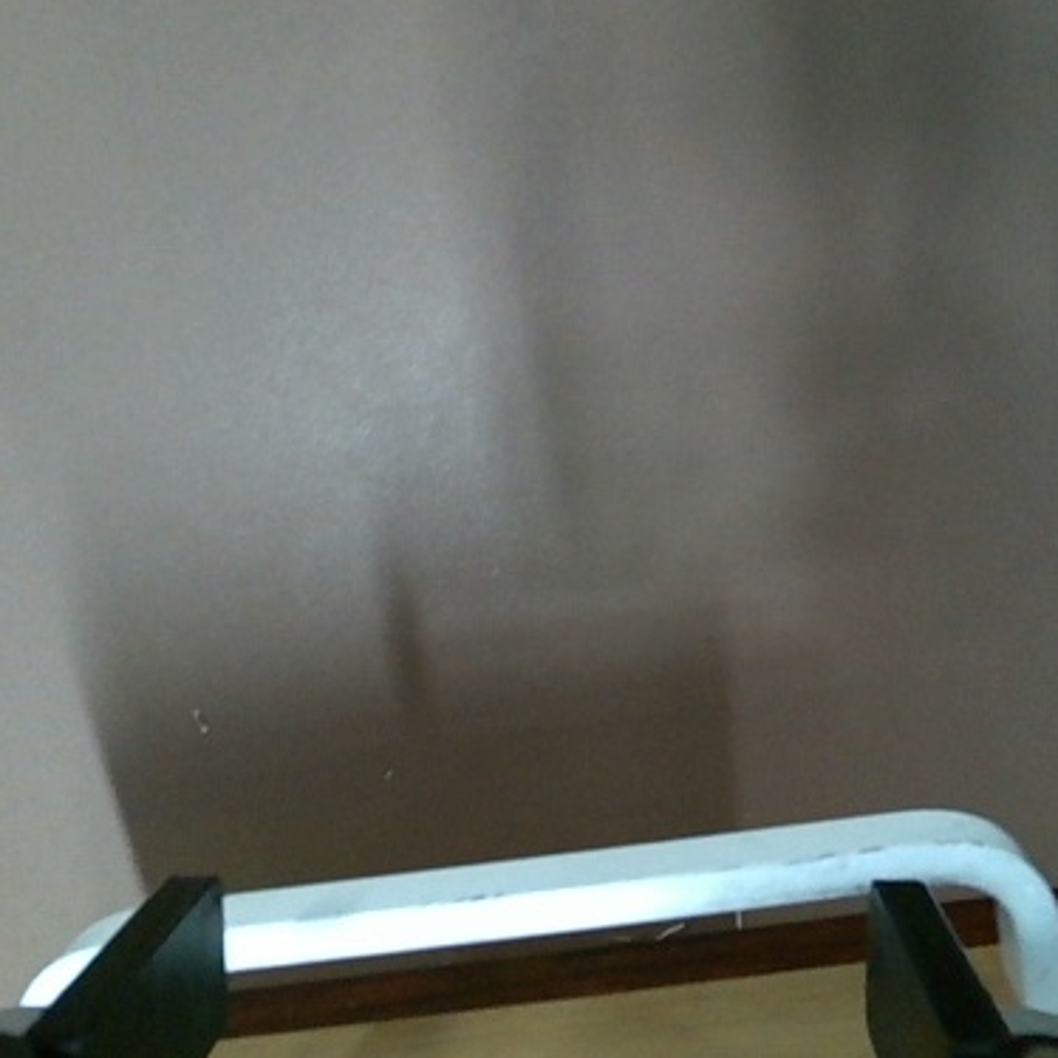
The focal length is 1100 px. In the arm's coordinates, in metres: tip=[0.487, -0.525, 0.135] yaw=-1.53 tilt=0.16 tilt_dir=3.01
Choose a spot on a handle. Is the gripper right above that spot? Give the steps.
Handle: pixel (553, 892)
Going straight down, the gripper lands at: (549, 900)
Gap right in the picture ≈ 0.000 m
Gap up in the picture ≈ 0.001 m
Picture right, in the arm's axes = (cos(yaw), sin(yaw)) = (cos(-1.53), sin(-1.53)) = (0.041, -0.999)
Picture up, in the arm's axes = (-sin(yaw), cos(yaw)) = (0.999, 0.041)
Move = gap right × picture right + gap up × picture up = 0.000 × (0.041, -0.999) + 0.001 × (0.999, 0.041) = (0.001, 0.000) m
Target = tip + move = (0.487, -0.525) + (0.001, 0.000) = (0.488, -0.525) m
Distance to move = √(0.001² + 0.000²) = 0.001 m
Lined up (within 0.02 m)? 0.001 < 0.02, so yes
